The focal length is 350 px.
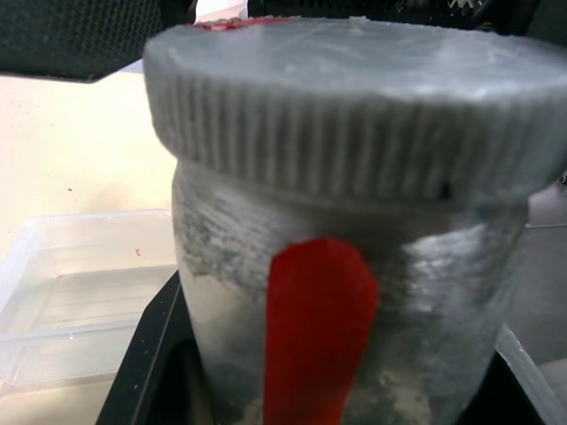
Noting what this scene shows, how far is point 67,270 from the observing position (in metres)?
0.226

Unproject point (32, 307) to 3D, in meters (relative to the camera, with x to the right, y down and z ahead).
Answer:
(-0.149, 0.056, 0.205)

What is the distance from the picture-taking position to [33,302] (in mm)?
208

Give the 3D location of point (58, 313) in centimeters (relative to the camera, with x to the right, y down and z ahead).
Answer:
(-13.1, 5.9, 20.2)

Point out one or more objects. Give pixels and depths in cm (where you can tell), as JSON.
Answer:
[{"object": "small jar", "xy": [354, 292], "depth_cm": 5.4}, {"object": "clear plastic box", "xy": [79, 292]}]

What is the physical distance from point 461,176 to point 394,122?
0.043 feet

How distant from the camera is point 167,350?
2.36 inches

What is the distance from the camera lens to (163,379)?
57mm

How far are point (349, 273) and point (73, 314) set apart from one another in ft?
0.677

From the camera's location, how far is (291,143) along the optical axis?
0.048 metres

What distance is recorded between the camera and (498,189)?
0.051 m

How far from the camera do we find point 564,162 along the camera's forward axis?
0.056 m

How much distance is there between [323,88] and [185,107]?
0.021 m

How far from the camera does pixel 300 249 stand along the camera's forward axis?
0.173 ft

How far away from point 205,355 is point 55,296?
198 mm
